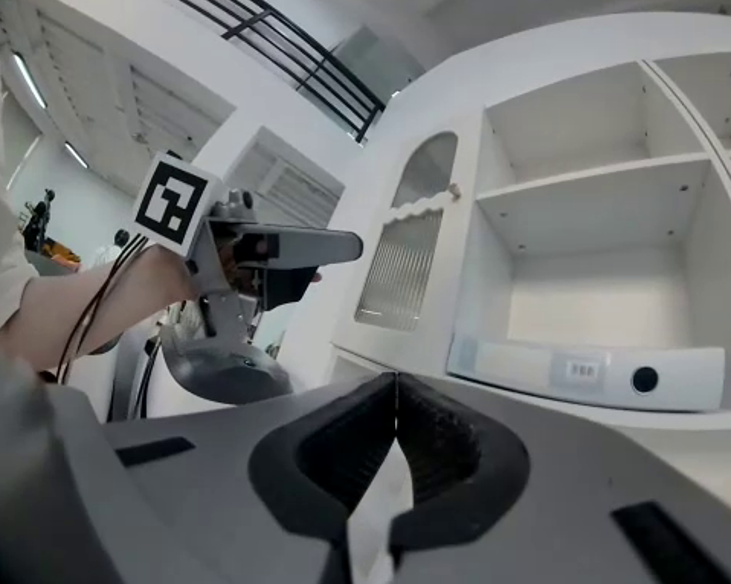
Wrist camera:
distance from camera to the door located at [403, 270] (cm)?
About 44.1 cm.
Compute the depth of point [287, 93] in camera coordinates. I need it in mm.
About 1377 mm.
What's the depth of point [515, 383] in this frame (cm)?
About 22.7 cm.
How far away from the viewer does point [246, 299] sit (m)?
About 0.199 m.
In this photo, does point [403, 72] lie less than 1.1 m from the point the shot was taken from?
No.
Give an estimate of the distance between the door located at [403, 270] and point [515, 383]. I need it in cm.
About 27.8 cm.
